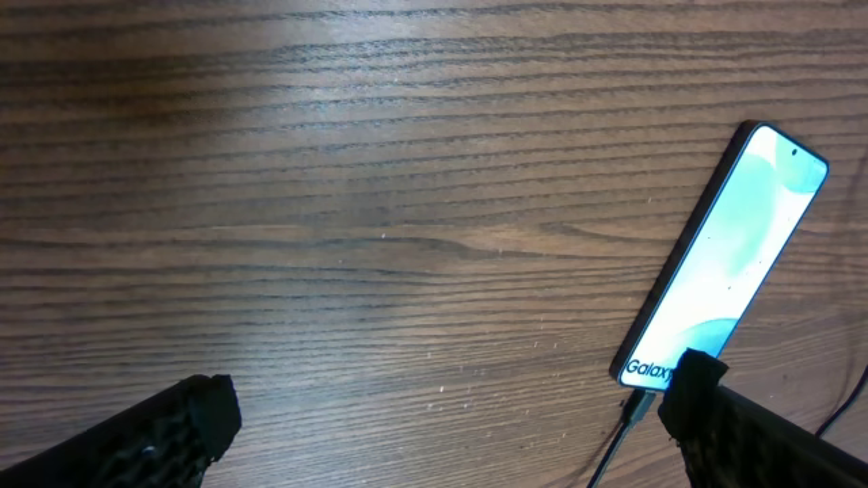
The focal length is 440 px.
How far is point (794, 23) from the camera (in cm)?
20.9
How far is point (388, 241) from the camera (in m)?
0.177
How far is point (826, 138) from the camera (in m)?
0.248
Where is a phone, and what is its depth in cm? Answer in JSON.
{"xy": [769, 174], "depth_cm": 22.9}
